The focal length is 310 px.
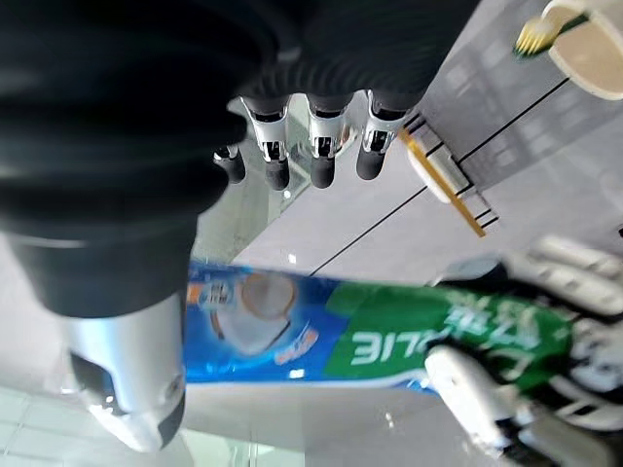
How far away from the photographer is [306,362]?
6.08 inches

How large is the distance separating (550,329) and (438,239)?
733mm

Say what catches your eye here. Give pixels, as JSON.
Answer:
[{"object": "green-bristled toothbrush", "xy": [535, 31]}]

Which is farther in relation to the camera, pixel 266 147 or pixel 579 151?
pixel 579 151

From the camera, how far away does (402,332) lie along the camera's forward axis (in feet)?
0.532

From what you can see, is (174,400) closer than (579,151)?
Yes

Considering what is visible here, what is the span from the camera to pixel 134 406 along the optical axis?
82 millimetres

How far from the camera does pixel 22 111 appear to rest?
4.6 centimetres

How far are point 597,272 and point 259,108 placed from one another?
192 mm

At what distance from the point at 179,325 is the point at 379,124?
12.5 centimetres

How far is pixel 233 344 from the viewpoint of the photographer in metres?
0.144

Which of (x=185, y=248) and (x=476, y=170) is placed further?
(x=476, y=170)

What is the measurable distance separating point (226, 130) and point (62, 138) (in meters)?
0.029

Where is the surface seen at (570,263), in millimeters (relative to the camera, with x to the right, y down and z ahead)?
(152, 8, 172)

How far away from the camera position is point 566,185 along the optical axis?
701mm

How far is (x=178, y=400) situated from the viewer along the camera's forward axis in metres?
0.095

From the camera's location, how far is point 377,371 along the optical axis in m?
0.166

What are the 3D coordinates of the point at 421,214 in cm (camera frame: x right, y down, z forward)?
(31.8, -8.6, 78.9)
